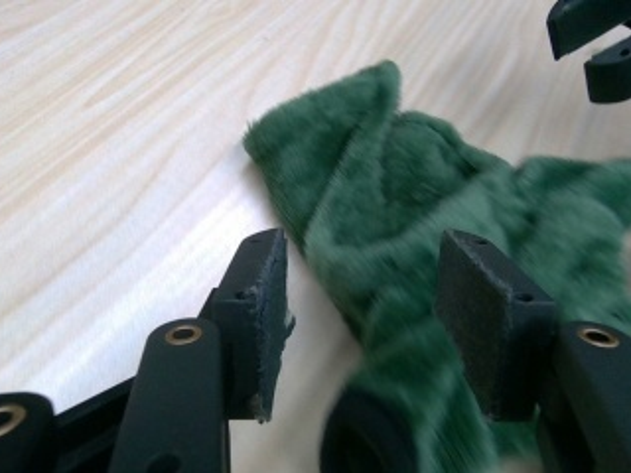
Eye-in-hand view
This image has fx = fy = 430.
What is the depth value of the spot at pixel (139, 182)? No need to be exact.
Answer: From the lens, the spot at pixel (139, 182) is about 194 millimeters away.
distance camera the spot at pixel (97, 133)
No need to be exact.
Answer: From the viewpoint of this photo, the spot at pixel (97, 133) is 203 millimeters away.
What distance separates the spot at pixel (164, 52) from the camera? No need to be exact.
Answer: The image puts the spot at pixel (164, 52) at a depth of 235 millimeters.
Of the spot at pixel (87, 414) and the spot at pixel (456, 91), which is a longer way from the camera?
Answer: Of the spot at pixel (87, 414) and the spot at pixel (456, 91), the one farther from the camera is the spot at pixel (456, 91).
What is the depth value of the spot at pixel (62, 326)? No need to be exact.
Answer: The camera sees the spot at pixel (62, 326) at a depth of 160 millimeters.
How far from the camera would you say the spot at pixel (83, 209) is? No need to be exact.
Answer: The z-distance from the camera to the spot at pixel (83, 209) is 184 millimeters.
